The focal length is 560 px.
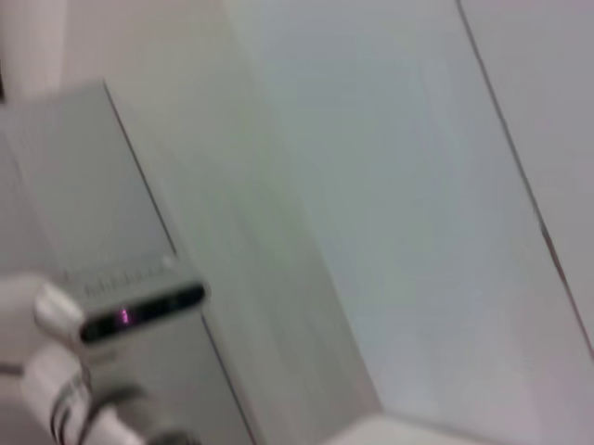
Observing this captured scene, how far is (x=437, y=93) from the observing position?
20.34 inches

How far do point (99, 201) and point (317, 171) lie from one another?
880 mm

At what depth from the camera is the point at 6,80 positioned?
2233 mm

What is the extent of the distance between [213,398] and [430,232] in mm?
1229

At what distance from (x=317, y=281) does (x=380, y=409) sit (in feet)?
0.714

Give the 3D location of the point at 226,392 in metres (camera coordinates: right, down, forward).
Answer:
(-0.224, 0.497, 1.661)

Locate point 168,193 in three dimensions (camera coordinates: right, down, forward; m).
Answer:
(-0.333, -0.076, 1.390)

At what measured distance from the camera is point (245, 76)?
2.713 feet

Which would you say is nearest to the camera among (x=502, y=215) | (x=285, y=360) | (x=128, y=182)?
(x=502, y=215)

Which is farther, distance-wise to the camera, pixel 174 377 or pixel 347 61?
pixel 174 377

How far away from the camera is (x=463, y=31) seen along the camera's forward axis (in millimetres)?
466

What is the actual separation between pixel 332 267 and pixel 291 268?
17.6 cm

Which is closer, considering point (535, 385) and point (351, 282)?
point (535, 385)

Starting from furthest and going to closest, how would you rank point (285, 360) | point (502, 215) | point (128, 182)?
1. point (128, 182)
2. point (285, 360)
3. point (502, 215)

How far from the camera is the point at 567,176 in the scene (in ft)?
1.432

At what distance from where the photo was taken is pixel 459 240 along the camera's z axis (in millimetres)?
568

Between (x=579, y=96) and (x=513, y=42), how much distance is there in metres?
0.066

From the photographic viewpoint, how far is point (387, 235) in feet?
2.207

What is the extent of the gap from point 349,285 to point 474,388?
223 millimetres

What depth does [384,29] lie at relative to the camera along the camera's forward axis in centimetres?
54.1

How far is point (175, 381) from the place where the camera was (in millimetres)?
1619

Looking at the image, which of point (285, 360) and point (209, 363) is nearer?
point (285, 360)

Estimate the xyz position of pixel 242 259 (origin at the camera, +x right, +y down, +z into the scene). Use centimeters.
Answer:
(-12.5, 7.3, 116.3)
